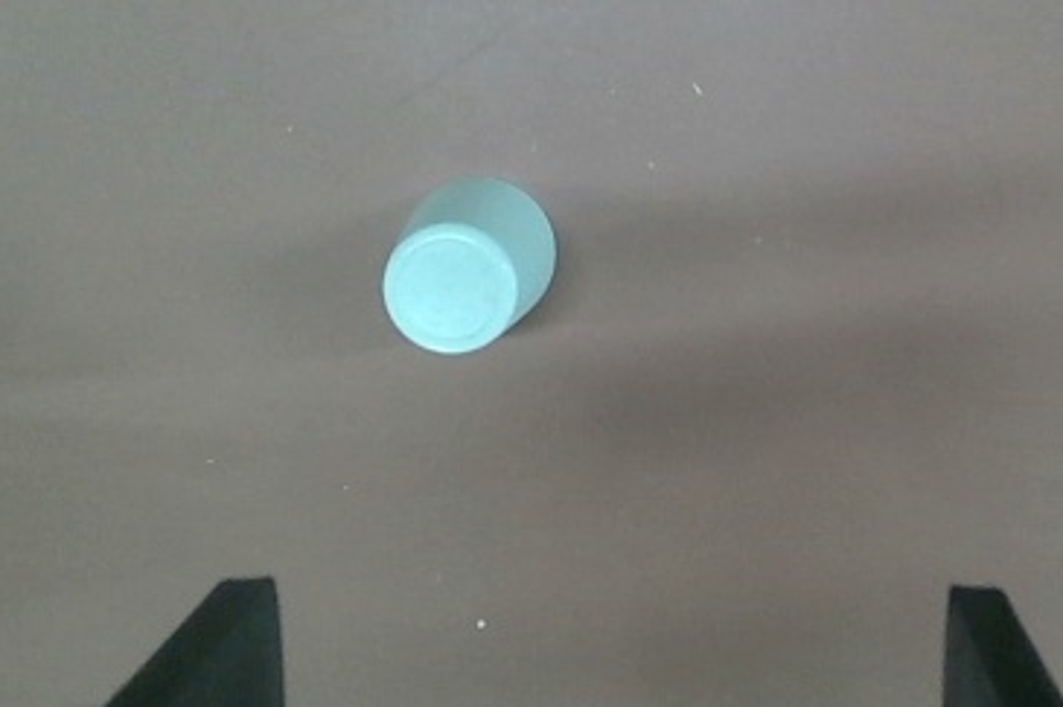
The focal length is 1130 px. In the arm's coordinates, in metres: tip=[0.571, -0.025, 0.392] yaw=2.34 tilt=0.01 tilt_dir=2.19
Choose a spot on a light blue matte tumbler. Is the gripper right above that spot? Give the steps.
Light blue matte tumbler: at (470, 269)
Going straight down, the gripper lands at: (661, 229)
Offset right in the image: about -0.078 m
Offset up in the image: about -0.005 m
Image right, in the arm's axes = (cos(yaw), sin(yaw)) = (cos(2.34), sin(2.34)) = (-0.696, 0.718)
Image up, in the arm's axes = (-sin(yaw), cos(yaw)) = (-0.718, -0.696)
Move = offset right * image right + offset up * image up = -0.078 * (-0.696, 0.718) + (-0.005) * (-0.718, -0.696) = (0.058, -0.053) m
Goal = tip + move = (0.571, -0.025) + (0.058, -0.053) = (0.629, -0.078) m
Distance to move = sqrt(0.058^2 + (-0.053)^2) = 0.079 m
Lined up (within 0.02 m)? 0.079 >= 0.02, so no
